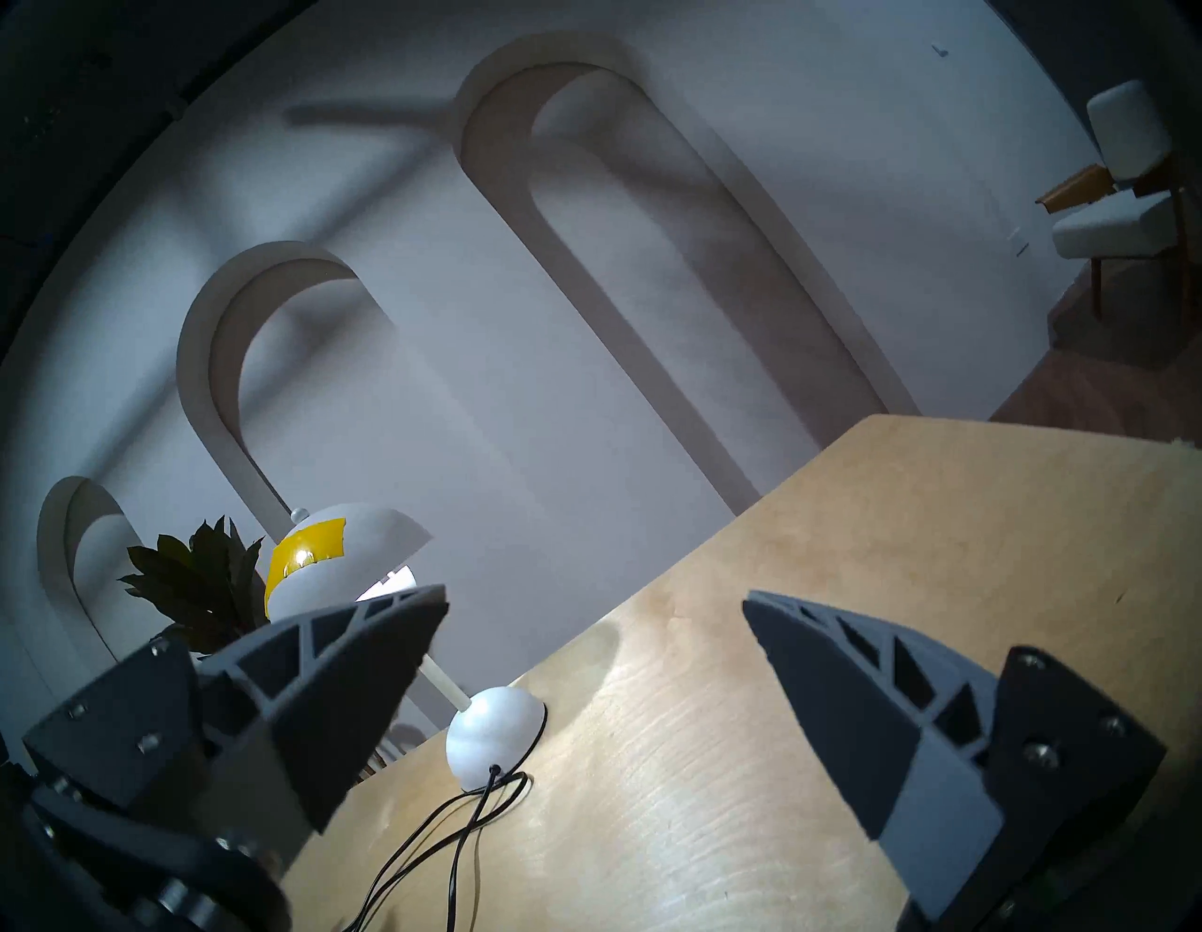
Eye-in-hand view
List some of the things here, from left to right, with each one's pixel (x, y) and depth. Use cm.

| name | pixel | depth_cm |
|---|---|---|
| green leafy plant | [210, 587] | 124.1 |
| white desk lamp | [337, 555] | 37.6 |

